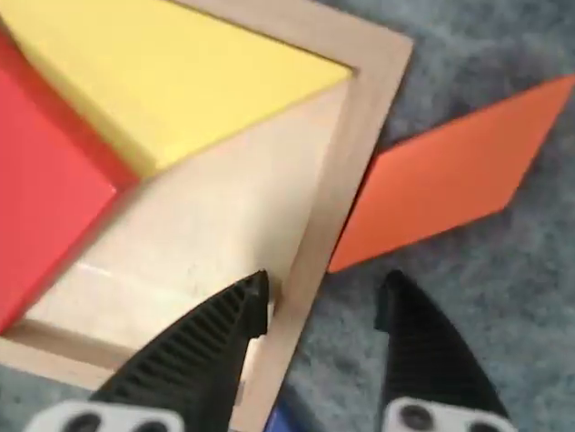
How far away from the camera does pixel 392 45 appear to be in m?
0.10

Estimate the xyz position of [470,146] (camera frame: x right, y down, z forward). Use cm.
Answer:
(4.4, -1.7, 9.8)

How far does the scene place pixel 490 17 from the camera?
0.10m

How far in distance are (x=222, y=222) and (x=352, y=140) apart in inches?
1.79

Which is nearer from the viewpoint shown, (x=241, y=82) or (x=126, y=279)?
(x=241, y=82)

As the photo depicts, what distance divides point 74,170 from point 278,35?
2.52 inches

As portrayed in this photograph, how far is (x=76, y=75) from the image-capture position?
0.11 metres

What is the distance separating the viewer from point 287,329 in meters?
0.13

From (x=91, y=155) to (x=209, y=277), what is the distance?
4.8cm

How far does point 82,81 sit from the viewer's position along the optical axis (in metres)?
0.11

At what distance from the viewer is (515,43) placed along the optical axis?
100 millimetres

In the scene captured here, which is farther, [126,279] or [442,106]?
[126,279]

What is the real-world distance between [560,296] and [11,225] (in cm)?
16.0

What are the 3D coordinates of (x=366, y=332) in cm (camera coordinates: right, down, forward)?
(2.5, 3.7, 13.0)

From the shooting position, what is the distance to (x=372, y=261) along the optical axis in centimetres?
12.3

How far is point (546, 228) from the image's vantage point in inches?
4.50

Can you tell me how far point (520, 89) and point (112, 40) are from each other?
0.10 meters

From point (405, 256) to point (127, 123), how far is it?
87mm

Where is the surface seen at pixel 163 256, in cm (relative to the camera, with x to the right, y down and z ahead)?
(-3.8, 1.3, 12.8)

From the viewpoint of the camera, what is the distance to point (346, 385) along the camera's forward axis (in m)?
0.14

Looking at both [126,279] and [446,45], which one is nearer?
[446,45]
